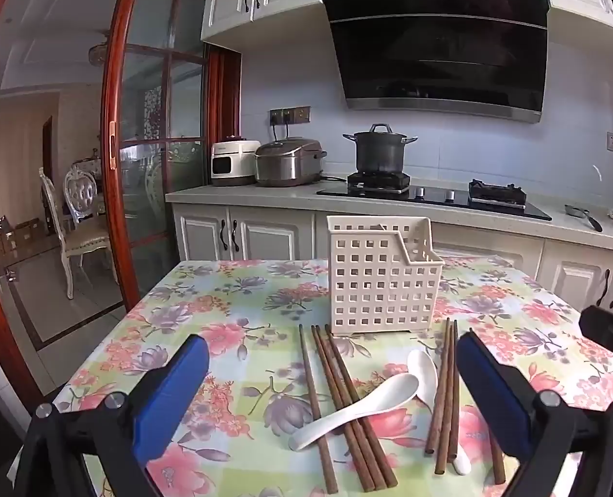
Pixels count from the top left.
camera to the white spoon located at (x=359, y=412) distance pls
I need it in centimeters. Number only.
24.5
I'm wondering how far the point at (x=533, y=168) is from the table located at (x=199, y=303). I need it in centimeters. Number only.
142.4
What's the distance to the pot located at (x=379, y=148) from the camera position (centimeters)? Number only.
104.1
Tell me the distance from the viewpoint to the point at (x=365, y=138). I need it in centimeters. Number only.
105.5
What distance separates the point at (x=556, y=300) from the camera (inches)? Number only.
16.9
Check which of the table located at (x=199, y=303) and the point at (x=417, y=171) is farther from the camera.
point at (x=417, y=171)
